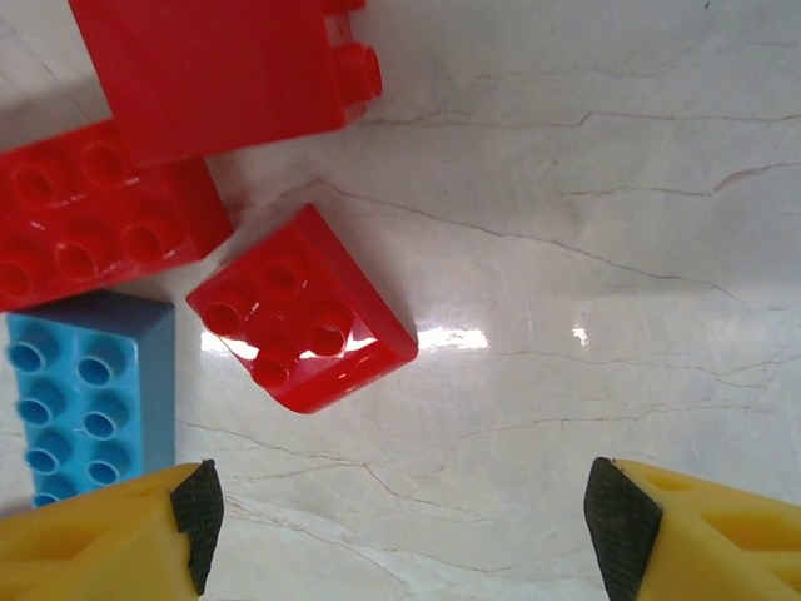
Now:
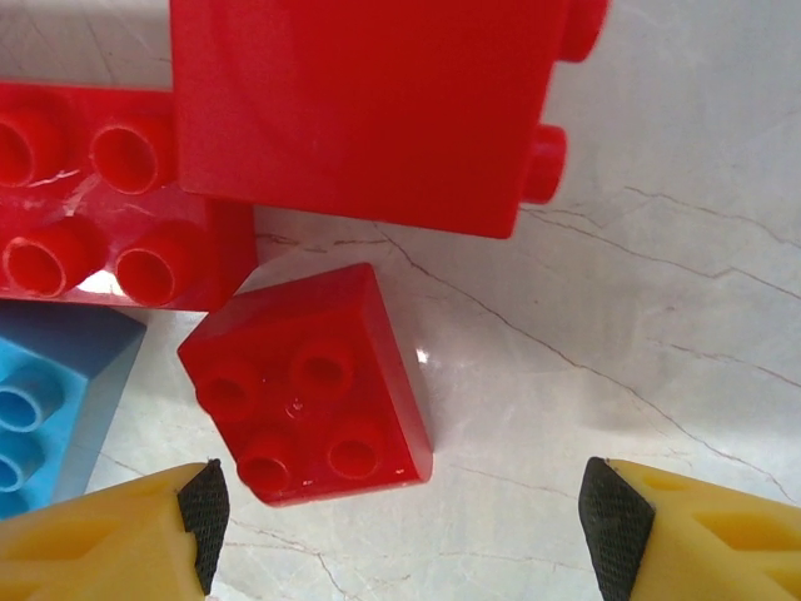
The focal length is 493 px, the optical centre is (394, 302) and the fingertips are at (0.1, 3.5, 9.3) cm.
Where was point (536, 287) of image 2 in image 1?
[440, 180]
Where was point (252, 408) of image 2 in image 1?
[243, 321]
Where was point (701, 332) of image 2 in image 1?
[590, 174]
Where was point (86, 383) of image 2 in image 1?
[137, 345]
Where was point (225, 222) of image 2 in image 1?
[187, 192]
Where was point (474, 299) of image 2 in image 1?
[399, 206]
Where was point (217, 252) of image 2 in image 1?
[186, 216]
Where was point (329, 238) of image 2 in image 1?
[275, 192]
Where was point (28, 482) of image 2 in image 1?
[120, 433]
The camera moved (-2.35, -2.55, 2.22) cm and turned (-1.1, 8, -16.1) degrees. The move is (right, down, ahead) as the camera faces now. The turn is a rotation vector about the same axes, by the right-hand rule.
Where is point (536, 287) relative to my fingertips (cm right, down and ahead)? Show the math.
In image 1: (440, 180)
Lens distortion: small
Corrected for the turn = (440, 180) rotated by (1.1, -8, 16.1) degrees = (405, 179)
Shift in x = 405 - 536 = -131 px
Pixels from centre = 405 - 394 = 11 px
Depth = (focal length * move right - pixels from centre * move ahead) / shift = (493 * (-2.35) - 11 * 2.22) / (-131) = (-1158.55 - 24.42) / (-131) = -1182.97 / (-131) = 9.0 cm
Right of the camera = (x - centre x) * depth / focal length = (536 - 394) * 9.0 / 493 = 2.6 cm
Down from the camera = (y - centre y) * depth / focal length = (287 - 302) * 9.0 / 493 = -0.3 cm
Offset = (right, down, depth) - fingertips = (2.6, -0.3, 9.0) - (0.1, 3.5, 9.3) = (2.5, -3.8, -0.3) cm
Would closing now pinch that exact spot? no
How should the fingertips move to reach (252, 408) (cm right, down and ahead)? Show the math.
In image 1: (243, 321)
Lens distortion: small
Corrected for the turn = (243, 321) rotated by (1.1, -8, 16.1) degrees = (167, 257)
Shift in y = 257 - 408 = -151 px
Pixels from centre = 257 - 302 = -45 px
Depth = (focal length * move down - pixels from centre * move ahead) / shift = (493 * (-2.55) - (-45) * 2.22) / (-151) = (-1257.15 - (-99.9)) / (-151) = -1157.25 / (-151) = 7.7 cm
Right of the camera = (x - centre x) * depth / focal length = (252 - 394) * 7.7 / 493 = -2.2 cm
Down from the camera = (y - centre y) * depth / focal length = (408 - 302) * 7.7 / 493 = 1.7 cm
Offset = (right, down, depth) - fingertips = (-2.2, 1.7, 7.7) - (0.1, 3.5, 9.3) = (-2.3, -1.8, -1.6) cm
Would closing now pinch that exact spot? no
